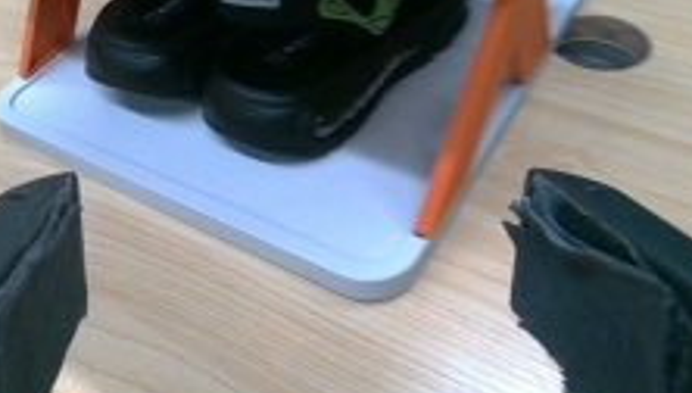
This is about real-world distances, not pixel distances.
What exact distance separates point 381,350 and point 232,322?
0.058 m

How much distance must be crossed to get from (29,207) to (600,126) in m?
0.299

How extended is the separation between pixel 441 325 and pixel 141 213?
5.46 inches

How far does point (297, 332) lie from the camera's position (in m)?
0.260

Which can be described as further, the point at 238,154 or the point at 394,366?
the point at 238,154

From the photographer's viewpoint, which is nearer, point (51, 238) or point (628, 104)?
point (51, 238)

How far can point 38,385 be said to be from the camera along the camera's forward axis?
7.5 centimetres

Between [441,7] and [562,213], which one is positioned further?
[441,7]

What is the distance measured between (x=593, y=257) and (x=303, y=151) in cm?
22.2

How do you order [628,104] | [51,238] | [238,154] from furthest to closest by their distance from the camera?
[628,104], [238,154], [51,238]

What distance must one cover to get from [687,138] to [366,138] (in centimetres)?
14.4

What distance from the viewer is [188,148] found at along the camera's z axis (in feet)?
1.028

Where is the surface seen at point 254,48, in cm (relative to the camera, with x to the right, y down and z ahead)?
(-4.2, -6.8, 30.4)

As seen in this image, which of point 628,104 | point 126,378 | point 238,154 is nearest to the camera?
point 126,378

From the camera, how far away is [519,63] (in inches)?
12.53

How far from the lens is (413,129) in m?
0.317

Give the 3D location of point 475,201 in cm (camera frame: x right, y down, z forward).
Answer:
(5.4, 0.2, 30.3)

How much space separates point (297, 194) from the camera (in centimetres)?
29.1

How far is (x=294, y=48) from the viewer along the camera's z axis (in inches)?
11.81

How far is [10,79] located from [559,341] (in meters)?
0.364

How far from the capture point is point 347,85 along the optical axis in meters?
0.299

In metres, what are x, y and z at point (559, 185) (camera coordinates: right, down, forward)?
(0.028, -0.002, 0.097)

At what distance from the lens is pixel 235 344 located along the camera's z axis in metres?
0.256
